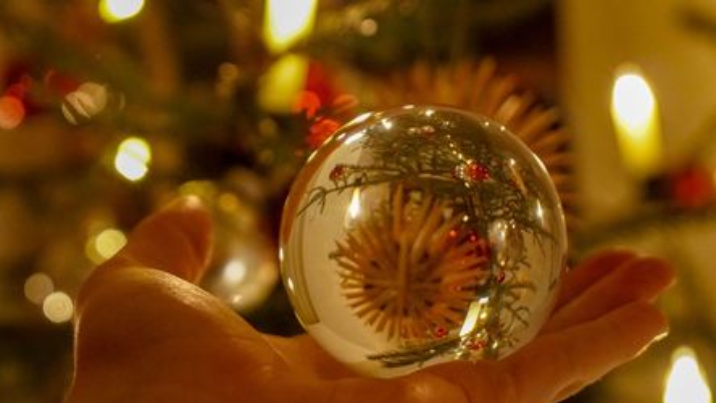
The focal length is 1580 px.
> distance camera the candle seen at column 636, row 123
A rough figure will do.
The camera sees the candle seen at column 636, row 123 at a depth of 33 inches.
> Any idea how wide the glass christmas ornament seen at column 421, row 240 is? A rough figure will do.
Measured across, the glass christmas ornament seen at column 421, row 240 comes to 3 inches.
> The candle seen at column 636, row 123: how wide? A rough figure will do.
The candle seen at column 636, row 123 has a width of 1 inch.
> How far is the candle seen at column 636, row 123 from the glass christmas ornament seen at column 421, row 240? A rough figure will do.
The 3D distance between the candle seen at column 636, row 123 and the glass christmas ornament seen at column 421, row 240 comes to 16 inches.
